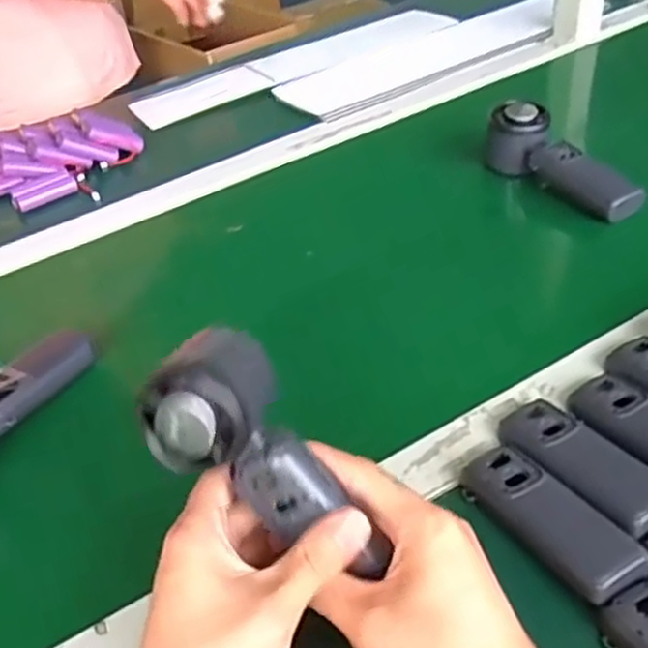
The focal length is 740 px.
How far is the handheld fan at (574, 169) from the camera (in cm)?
67.8
